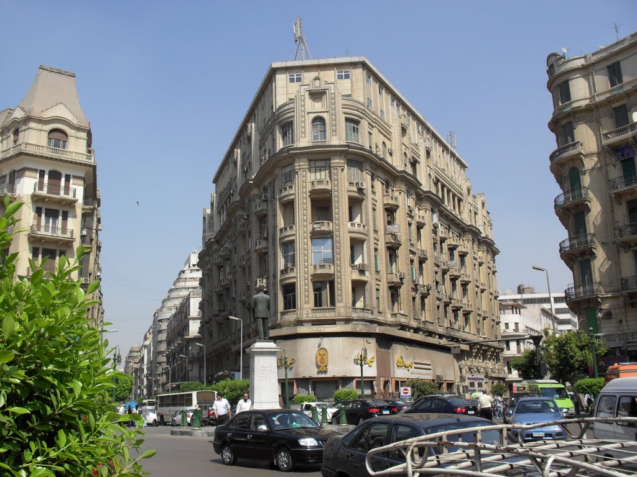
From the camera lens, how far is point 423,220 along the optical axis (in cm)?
6041

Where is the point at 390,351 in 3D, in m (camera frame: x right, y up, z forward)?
(5.96, -9.42, 48.72)

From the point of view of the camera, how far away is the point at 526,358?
6034cm

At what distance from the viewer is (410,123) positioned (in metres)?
62.4

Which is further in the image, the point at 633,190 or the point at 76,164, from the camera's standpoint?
the point at 76,164

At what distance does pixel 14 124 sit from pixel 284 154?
2223 centimetres

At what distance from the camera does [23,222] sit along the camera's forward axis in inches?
1828

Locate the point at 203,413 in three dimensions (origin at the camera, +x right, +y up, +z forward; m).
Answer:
(-9.04, -13.72, 46.00)

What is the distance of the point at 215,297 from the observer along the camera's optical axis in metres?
73.1

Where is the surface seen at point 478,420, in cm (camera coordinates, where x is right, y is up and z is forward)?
(258, -296, 951)

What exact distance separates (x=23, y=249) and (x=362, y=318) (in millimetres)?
26666

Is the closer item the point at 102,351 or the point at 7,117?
the point at 102,351

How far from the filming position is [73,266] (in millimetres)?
4922

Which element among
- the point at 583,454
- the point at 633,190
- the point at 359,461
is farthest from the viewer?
the point at 633,190

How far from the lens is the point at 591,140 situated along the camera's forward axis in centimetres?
4319

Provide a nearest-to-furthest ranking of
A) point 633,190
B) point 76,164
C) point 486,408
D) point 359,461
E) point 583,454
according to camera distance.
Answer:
1. point 583,454
2. point 359,461
3. point 486,408
4. point 633,190
5. point 76,164

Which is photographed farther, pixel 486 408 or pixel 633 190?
pixel 633 190

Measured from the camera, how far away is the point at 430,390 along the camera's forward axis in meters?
46.2

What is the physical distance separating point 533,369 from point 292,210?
30697mm

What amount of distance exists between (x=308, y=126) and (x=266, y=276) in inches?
530

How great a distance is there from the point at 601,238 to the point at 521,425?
133 ft

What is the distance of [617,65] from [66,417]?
46902 millimetres

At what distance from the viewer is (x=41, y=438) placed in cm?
438
